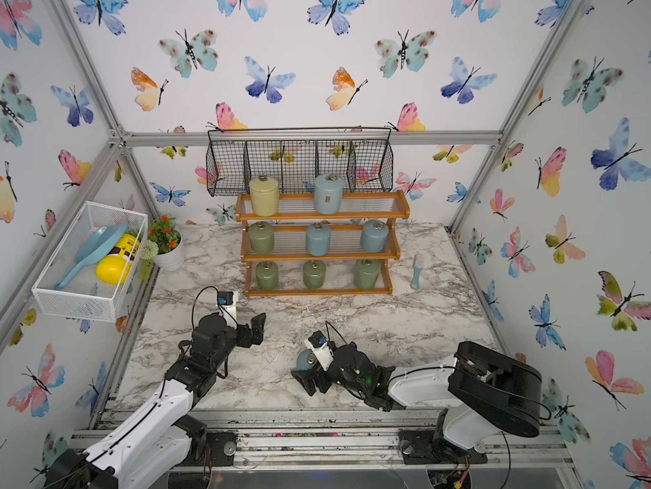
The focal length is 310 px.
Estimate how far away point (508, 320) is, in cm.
100.3
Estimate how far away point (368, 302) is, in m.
1.02
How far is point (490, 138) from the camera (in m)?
0.95
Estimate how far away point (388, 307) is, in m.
1.02
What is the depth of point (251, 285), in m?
1.06
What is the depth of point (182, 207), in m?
1.19
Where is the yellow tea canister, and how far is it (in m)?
(265, 190), 0.811 m
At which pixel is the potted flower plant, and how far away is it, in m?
(164, 247), 1.033 m
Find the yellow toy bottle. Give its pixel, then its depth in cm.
(115, 267), 71.0 cm
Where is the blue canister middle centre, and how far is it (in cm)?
(318, 234), 91.4 cm
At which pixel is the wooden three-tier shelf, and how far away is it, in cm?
(302, 243), 93.8 cm
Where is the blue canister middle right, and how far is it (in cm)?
(373, 234), 91.6 cm
